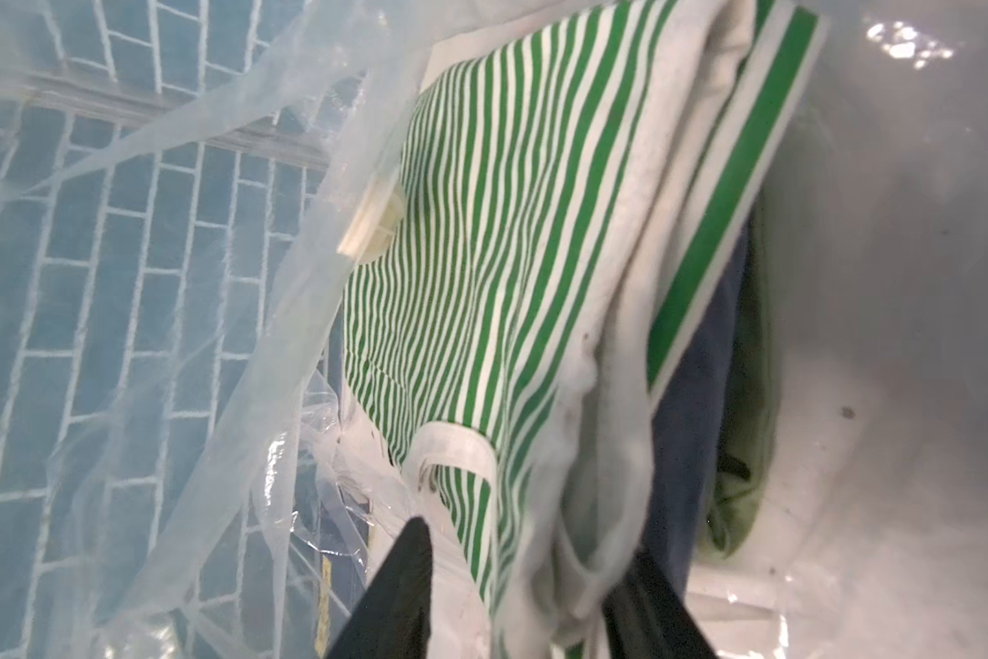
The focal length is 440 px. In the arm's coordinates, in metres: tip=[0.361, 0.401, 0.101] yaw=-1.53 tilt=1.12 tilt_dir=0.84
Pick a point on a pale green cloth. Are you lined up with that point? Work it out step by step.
Pale green cloth: pixel (746, 420)
Going straight down, the gripper lands at: (707, 487)
Error right in the picture ~ 0.012 m
Error up in the picture ~ 0.019 m
Picture right, in the arm's axes = (cos(yaw), sin(yaw)) = (cos(-1.53), sin(-1.53)) = (0.041, -0.999)
Picture up, in the arm's axes = (-sin(yaw), cos(yaw)) = (0.999, 0.041)
Move = error right * picture right + error up * picture up = 0.012 * (0.041, -0.999) + 0.019 * (0.999, 0.041) = (0.019, -0.011) m
Goal = tip + move = (0.361, 0.401) + (0.019, -0.011) = (0.380, 0.390) m
Length of the move = sqrt(0.019**2 + (-0.011)**2) = 0.022 m
Lined up (within 0.02 m)? 0.022 >= 0.02, so no
